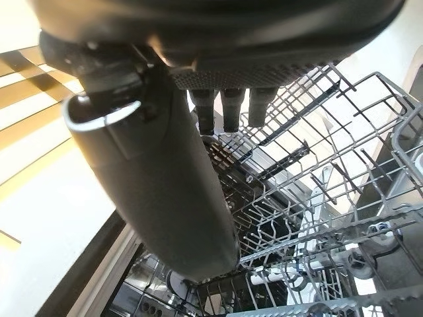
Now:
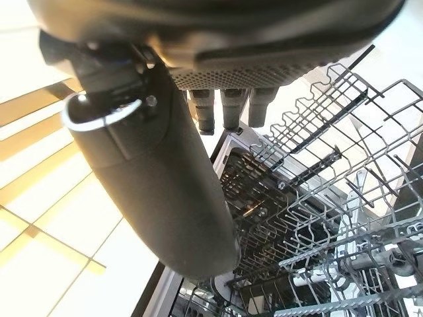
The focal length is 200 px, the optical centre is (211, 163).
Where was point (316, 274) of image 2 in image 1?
[273, 273]
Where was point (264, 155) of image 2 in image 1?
[233, 146]
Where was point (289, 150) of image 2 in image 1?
[258, 141]
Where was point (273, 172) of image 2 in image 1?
[242, 164]
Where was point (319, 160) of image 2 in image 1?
[288, 154]
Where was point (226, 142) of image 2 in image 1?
hidden
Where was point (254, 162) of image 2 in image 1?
[222, 153]
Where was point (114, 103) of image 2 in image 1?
on the gripper
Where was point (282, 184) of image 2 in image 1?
[250, 178]
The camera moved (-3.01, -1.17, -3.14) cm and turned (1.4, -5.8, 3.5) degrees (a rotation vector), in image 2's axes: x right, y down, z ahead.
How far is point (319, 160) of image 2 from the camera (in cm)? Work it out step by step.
Same point in image 1: (288, 154)
Lens distortion: small
Without the rotation = (288, 154) rotated by (-1.4, 5.8, -3.5) degrees = (312, 153)
Disparity in x = 312 - 319 = -7 px, too small to triangulate
Depth by eye ≈ 47.4 cm
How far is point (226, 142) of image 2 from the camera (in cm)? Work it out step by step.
Same point in image 1: hidden, so can't triangulate
Depth by eye ≈ 46.2 cm
